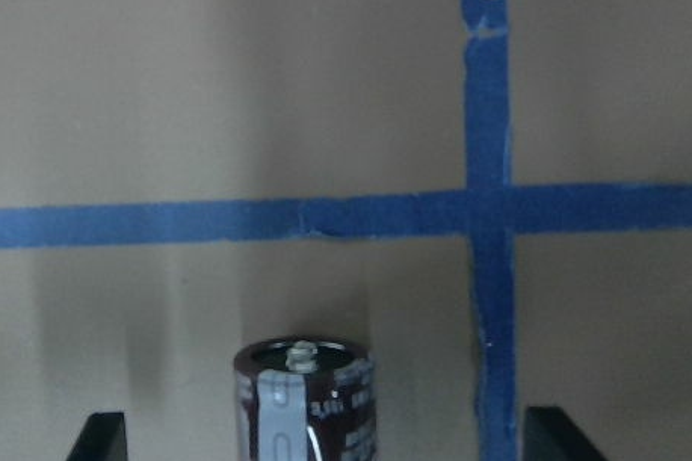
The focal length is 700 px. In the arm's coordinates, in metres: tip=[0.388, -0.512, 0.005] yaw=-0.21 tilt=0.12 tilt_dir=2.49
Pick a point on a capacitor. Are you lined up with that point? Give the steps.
Capacitor: pixel (304, 440)
Spot straight below the gripper: (319, 430)
Offset right in the picture ≈ -0.002 m
Offset up in the picture ≈ 0.009 m
Picture right, in the arm's axes = (cos(yaw), sin(yaw)) = (cos(-0.21), sin(-0.21)) = (0.978, -0.208)
Picture up, in the arm's axes = (-sin(yaw), cos(yaw)) = (0.208, 0.978)
Move = offset right × picture right + offset up × picture up = -0.002 × (0.978, -0.208) + 0.009 × (0.208, 0.978) = (0.000, 0.009) m
New position = tip + move = (0.388, -0.512) + (0.000, 0.009) = (0.388, -0.503) m
Distance to move = √(0.000² + 0.009²) = 0.009 m
Lined up (within 0.02 m)? 0.009 < 0.02, so yes
